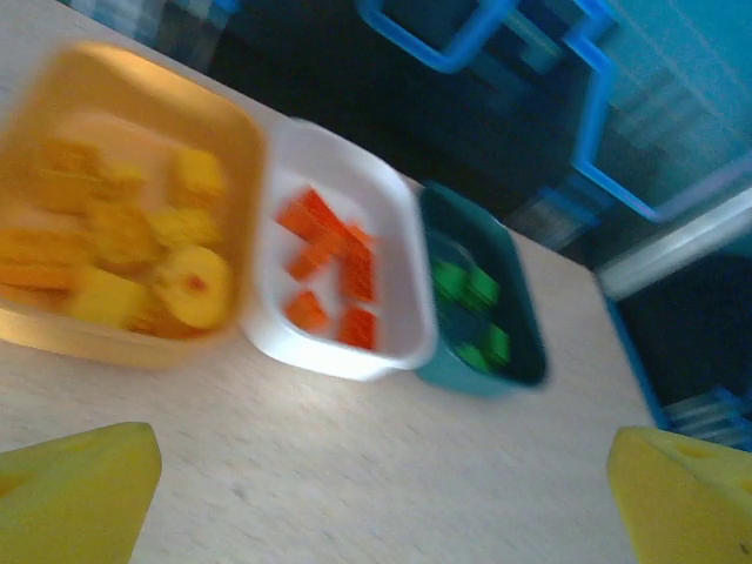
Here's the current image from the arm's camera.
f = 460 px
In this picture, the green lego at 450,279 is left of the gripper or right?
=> right
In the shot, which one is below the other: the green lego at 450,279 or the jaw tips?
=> the jaw tips
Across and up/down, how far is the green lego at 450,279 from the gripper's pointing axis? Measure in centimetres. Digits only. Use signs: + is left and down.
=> (-7.6, 16.2)
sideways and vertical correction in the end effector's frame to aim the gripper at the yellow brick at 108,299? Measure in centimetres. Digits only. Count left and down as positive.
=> (16.9, 6.4)
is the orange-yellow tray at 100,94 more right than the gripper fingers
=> no
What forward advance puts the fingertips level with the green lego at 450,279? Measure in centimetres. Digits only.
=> 40.0
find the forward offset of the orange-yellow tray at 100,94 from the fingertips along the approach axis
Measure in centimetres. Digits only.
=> 32.3
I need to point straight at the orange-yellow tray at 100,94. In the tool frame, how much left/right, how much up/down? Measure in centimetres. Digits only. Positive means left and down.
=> (23.0, -4.1)
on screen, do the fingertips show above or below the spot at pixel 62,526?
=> above
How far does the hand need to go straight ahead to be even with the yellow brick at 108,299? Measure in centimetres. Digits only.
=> 17.3
